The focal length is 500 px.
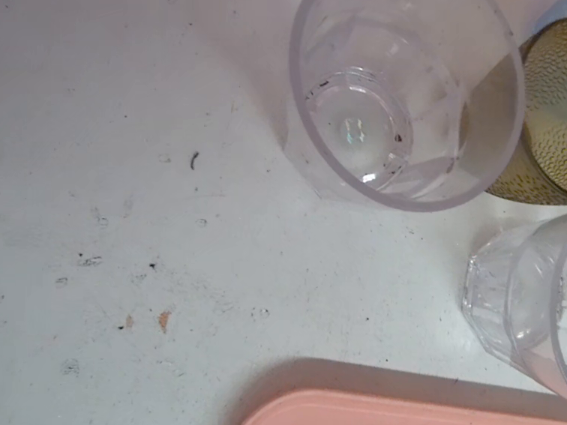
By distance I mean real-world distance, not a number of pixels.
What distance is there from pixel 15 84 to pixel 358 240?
0.482 ft

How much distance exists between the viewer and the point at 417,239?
0.251m

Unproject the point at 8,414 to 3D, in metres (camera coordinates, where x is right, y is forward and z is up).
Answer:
(-0.096, 0.227, -0.071)

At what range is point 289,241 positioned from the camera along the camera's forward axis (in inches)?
9.59

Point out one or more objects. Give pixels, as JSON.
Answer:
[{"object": "clear glass", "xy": [406, 79]}]

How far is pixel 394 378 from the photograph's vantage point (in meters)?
0.244

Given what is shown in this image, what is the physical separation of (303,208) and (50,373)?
0.113 meters

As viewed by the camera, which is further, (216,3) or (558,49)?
(216,3)

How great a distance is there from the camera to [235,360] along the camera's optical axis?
23.7 centimetres

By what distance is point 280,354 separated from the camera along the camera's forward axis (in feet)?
0.784

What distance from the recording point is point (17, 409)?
0.745 ft

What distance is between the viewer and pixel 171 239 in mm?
238

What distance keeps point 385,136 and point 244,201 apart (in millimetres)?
73

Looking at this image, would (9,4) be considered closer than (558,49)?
No

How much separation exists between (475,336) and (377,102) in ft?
0.412

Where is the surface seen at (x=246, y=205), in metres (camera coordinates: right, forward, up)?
(-0.013, 0.243, 0.003)

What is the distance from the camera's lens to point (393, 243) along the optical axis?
0.250 m
